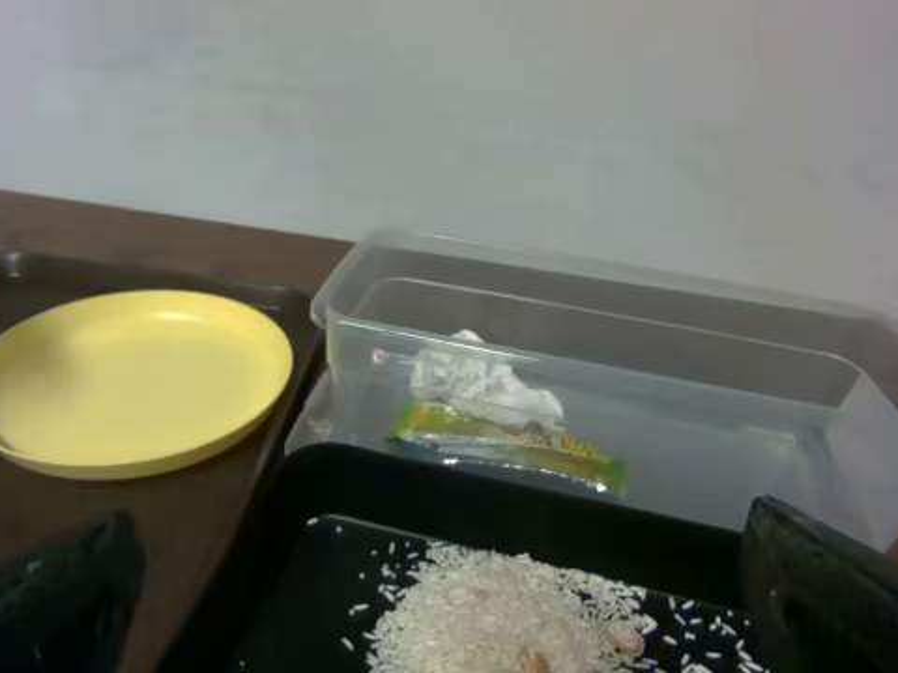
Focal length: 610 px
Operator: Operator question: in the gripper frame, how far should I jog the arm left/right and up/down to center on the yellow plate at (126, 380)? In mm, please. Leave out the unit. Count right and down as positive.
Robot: -191, 113
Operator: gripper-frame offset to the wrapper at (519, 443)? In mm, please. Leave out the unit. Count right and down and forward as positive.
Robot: 49, 125, 211
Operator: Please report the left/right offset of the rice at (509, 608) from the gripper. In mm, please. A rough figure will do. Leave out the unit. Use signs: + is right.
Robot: 36
